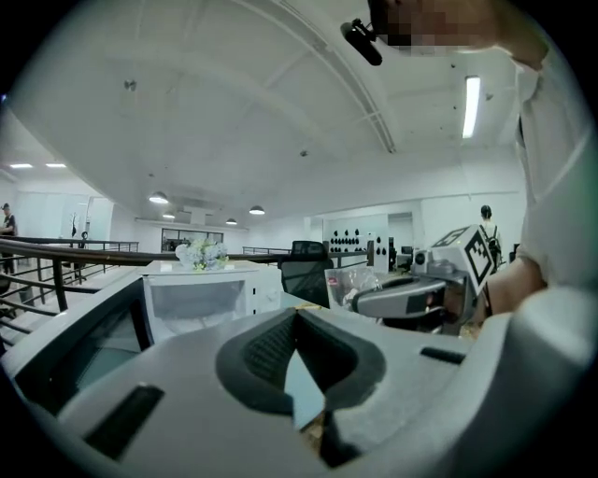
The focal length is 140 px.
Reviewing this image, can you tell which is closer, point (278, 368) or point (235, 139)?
point (278, 368)

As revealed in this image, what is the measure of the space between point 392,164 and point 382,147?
58.8 cm

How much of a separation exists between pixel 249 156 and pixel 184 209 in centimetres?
415.5

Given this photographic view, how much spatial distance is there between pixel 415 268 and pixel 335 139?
12.647 feet

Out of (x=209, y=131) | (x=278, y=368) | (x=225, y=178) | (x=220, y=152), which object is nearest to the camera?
(x=278, y=368)

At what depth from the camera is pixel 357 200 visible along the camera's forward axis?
12.180ft

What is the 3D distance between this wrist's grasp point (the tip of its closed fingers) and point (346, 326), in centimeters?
4.2

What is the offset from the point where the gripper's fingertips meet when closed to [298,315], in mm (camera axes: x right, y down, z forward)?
(-8, 4, -13)

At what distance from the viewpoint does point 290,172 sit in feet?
14.735

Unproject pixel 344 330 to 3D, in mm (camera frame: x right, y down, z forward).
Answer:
(25, 51, 68)

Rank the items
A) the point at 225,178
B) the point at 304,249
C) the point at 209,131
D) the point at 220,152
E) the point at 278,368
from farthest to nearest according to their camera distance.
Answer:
the point at 225,178, the point at 220,152, the point at 209,131, the point at 304,249, the point at 278,368

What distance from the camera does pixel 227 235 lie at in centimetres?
607.8

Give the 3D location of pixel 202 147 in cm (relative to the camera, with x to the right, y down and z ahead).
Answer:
(-249.6, -235.0, 286.7)

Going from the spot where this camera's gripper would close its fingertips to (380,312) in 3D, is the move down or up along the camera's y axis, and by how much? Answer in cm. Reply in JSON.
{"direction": "down", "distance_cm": 2.6}

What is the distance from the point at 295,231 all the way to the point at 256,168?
279.3cm

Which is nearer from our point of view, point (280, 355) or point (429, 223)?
point (280, 355)

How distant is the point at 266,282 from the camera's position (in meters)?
0.487

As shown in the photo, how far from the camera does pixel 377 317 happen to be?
0.129 m

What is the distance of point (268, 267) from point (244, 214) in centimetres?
649.1

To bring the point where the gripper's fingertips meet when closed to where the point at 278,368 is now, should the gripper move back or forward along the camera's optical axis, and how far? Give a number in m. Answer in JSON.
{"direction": "back", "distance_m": 0.036}

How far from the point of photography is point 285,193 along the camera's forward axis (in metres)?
5.362

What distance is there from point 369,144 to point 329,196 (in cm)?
189.6

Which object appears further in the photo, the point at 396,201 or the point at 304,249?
the point at 396,201

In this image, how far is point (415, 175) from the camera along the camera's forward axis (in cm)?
265.0

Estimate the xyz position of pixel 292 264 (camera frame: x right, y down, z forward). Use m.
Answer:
(-0.045, 0.222, 1.152)

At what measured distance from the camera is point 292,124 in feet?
8.418

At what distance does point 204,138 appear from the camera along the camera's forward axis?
2.594m
